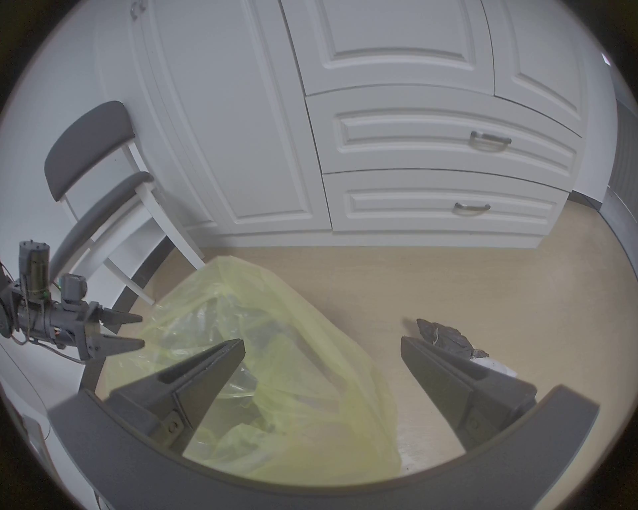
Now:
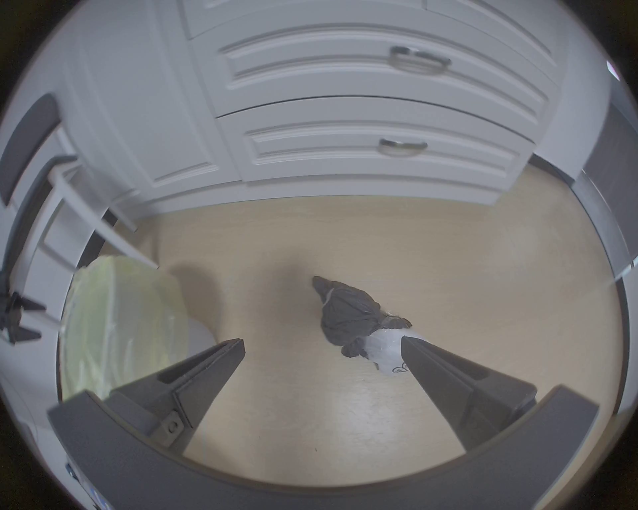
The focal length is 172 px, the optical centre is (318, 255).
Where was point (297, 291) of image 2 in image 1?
[392, 331]
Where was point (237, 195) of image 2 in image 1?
[321, 241]
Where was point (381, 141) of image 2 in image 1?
[455, 205]
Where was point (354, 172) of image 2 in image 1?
[430, 228]
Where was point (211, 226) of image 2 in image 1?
[295, 267]
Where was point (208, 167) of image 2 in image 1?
[301, 215]
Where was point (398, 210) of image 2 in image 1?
[464, 259]
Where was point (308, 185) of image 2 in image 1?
[389, 237]
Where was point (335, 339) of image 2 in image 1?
hidden
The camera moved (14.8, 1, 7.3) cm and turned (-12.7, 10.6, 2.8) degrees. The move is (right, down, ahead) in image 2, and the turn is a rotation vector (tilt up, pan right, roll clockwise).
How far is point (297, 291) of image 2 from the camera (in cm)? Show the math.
Match in image 1: (392, 331)
Lens distortion: too large to triangulate
Depth ~ 34.8 cm
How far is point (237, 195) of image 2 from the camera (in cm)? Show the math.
Match in image 1: (321, 241)
Lens distortion: too large to triangulate
Depth ~ 48.5 cm
